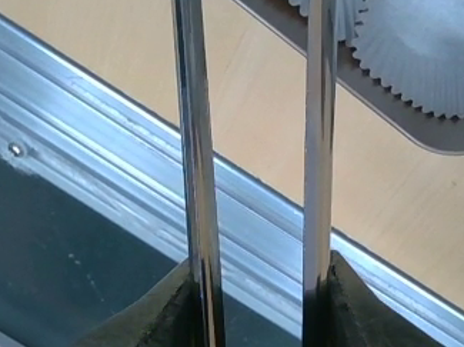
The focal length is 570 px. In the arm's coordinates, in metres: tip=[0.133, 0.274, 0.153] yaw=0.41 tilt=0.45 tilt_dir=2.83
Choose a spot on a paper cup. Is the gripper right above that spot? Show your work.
Paper cup: at (451, 33)
Where the gripper would land: (369, 88)
Error right in the image ≈ 0.032 m
Error up in the image ≈ 0.031 m
Image right, in the arm's axes = (cos(yaw), sin(yaw)) = (cos(0.41), sin(0.41)) = (0.917, 0.399)
Image up, in the arm's axes = (-sin(yaw), cos(yaw)) = (-0.399, 0.917)
Move = error right × image right + error up × image up = 0.032 × (0.917, 0.399) + 0.031 × (-0.399, 0.917) = (0.017, 0.041) m
Target = tip + move = (0.133, 0.274) + (0.017, 0.041) = (0.150, 0.315) m
Distance to move = √(0.017² + 0.041²) = 0.044 m
Lined up (within 0.02 m)? 0.044 ≥ 0.02, so no
